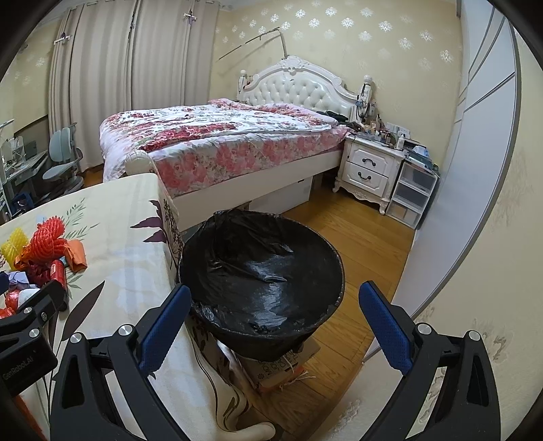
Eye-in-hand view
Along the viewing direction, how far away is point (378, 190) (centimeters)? 158.5 cm.
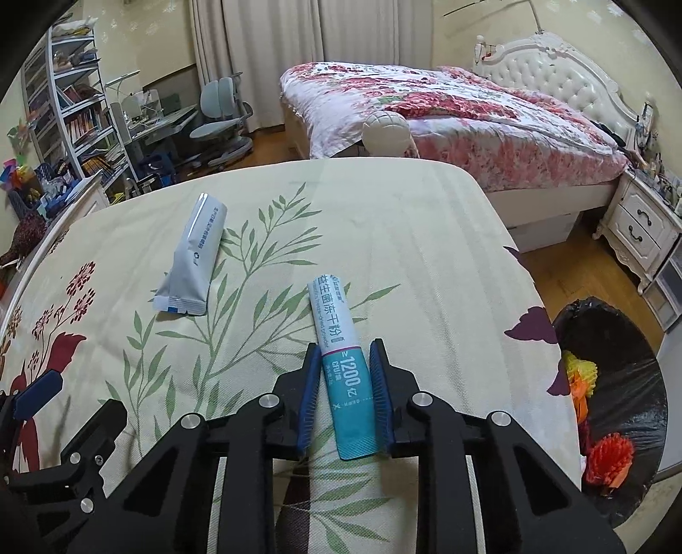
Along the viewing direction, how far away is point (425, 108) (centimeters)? 45.6 cm.
